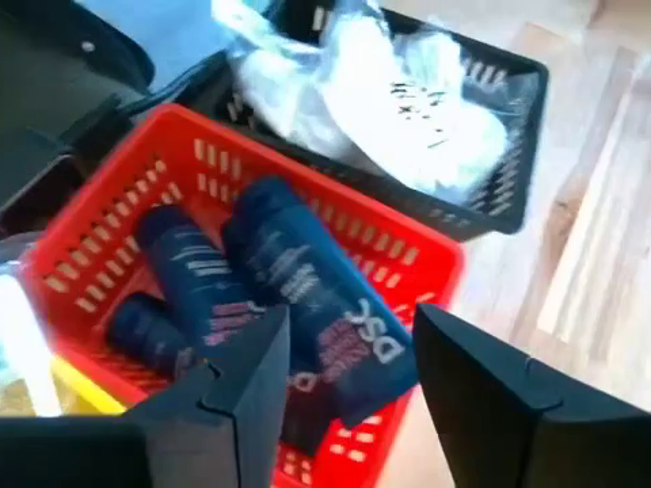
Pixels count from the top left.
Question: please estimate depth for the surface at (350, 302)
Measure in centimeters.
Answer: 16.0

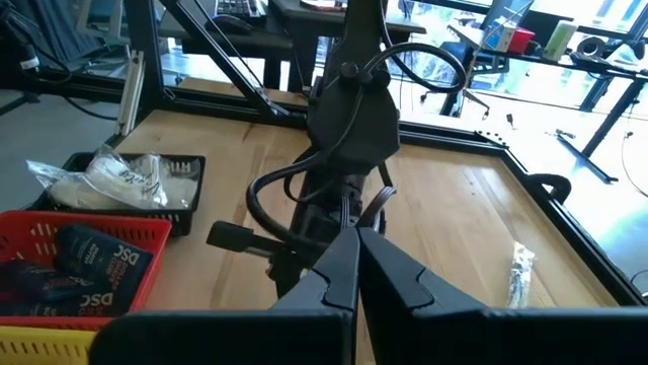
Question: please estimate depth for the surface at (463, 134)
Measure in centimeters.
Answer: 73.1

